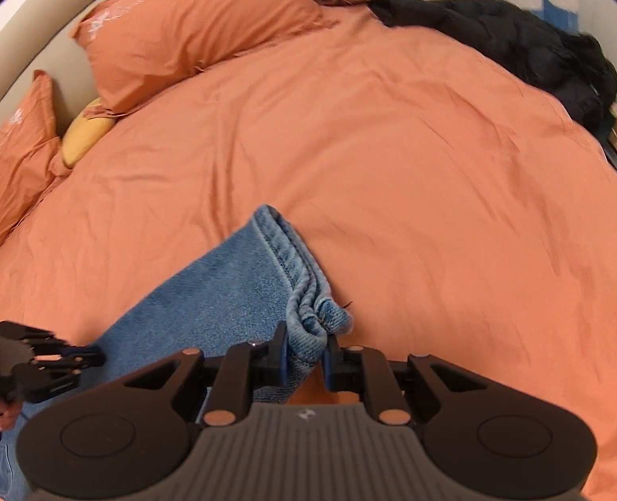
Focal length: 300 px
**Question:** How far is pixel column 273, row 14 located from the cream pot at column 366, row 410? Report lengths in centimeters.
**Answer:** I don't see any cream pot in this image.

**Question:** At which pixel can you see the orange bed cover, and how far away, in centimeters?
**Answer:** column 392, row 172, 29.3 centimetres

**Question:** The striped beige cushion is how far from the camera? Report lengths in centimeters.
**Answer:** I'd need a view that shows the striped beige cushion, and this one doesn't.

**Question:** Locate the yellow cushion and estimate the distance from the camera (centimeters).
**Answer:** column 87, row 132, 63.3 centimetres

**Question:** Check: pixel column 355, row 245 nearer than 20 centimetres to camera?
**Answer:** No

